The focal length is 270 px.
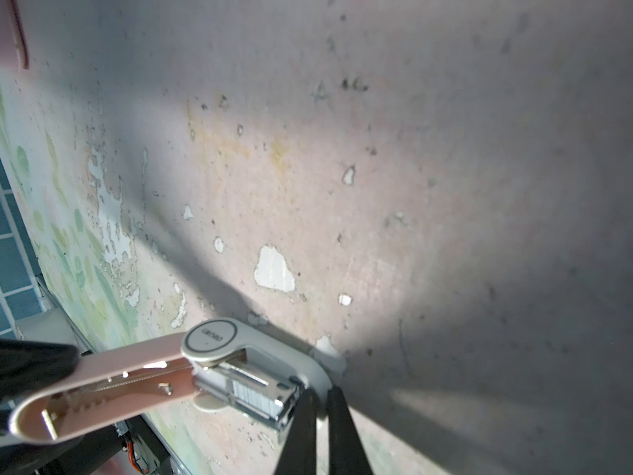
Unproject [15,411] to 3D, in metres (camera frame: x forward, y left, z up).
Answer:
(0.079, 0.090, -0.049)

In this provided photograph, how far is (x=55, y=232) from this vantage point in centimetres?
28.9

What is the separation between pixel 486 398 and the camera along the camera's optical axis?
0.066m

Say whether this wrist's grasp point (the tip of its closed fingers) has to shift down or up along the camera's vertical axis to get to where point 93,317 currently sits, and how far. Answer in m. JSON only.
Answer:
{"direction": "down", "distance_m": 0.031}

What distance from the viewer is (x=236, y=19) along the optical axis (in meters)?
0.081

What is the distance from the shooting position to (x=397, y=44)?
0.059 m

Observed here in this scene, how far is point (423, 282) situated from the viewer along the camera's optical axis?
68 millimetres

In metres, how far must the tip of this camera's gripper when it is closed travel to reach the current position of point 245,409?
0.028

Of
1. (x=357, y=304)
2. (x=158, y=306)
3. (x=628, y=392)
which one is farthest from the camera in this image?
(x=158, y=306)

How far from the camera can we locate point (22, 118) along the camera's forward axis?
24.0 centimetres

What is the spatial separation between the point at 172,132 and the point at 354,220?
0.090 meters

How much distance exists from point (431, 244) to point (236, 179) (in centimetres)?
7.0

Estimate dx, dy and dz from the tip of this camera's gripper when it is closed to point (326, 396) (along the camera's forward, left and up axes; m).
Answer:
(0.001, -0.004, 0.001)

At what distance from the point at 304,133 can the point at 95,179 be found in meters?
0.176

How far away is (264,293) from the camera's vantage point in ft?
0.353

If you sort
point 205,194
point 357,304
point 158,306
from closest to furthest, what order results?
point 357,304
point 205,194
point 158,306

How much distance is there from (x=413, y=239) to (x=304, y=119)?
43 millimetres

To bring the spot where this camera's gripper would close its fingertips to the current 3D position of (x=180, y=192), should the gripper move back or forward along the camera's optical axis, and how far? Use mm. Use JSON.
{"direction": "forward", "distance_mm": 32}

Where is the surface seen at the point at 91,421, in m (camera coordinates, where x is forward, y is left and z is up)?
(0.095, 0.081, -0.062)

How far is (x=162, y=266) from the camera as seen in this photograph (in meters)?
0.157

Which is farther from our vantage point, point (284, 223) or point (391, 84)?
point (284, 223)

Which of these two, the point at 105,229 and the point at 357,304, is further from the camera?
the point at 105,229

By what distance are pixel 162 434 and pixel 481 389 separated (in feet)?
1.043

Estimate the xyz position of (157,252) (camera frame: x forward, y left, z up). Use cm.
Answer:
(15.5, 9.2, -0.9)

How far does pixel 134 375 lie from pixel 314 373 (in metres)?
0.073

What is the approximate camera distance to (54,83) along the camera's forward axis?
176 mm

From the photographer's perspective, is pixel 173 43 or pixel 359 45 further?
pixel 173 43
